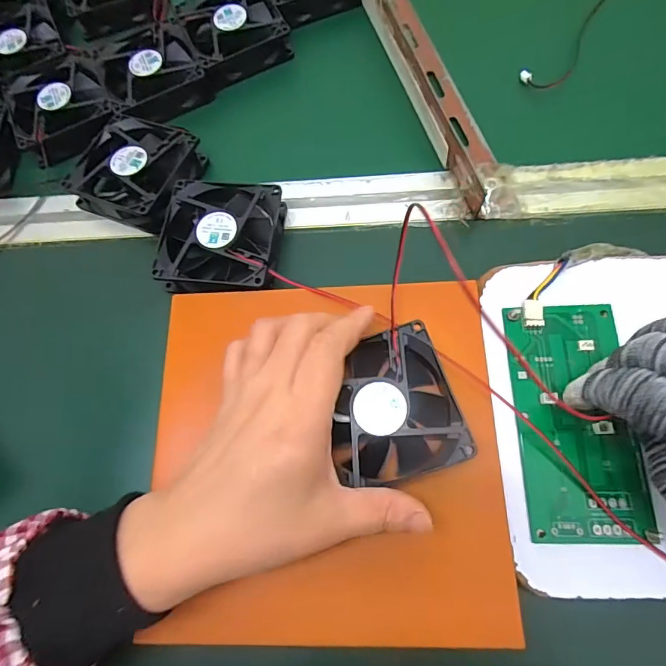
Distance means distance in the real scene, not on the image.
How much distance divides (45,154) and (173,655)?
374mm

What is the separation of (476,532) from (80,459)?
1.359 feet

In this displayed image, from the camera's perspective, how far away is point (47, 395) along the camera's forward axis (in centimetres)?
42.8

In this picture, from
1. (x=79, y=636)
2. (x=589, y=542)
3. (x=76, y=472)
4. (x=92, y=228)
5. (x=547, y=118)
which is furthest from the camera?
(x=547, y=118)

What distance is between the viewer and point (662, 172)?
1.051 feet

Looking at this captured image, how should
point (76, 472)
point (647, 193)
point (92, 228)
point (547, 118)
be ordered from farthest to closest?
point (547, 118) → point (76, 472) → point (92, 228) → point (647, 193)

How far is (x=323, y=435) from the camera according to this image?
213 millimetres

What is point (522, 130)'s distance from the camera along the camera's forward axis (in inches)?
20.77

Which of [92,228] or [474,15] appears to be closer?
[92,228]

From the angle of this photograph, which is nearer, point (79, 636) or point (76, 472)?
point (79, 636)

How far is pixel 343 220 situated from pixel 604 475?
23.3cm

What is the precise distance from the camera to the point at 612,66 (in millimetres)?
461

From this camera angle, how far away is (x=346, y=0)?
399 mm

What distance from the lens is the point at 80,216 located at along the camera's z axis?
0.350 metres

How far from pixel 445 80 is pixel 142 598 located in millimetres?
402

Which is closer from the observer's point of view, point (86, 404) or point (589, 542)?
point (589, 542)

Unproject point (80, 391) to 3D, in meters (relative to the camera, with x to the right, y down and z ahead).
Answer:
(-0.264, 0.061, 0.463)

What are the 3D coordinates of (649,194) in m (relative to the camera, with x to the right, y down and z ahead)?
(0.225, -0.098, 0.314)

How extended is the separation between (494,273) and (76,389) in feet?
1.374

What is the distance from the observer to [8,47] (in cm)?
38.4

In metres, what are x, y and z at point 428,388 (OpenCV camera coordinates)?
(0.056, 0.033, 0.260)

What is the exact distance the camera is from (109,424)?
0.495 m

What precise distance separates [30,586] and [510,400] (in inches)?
10.11
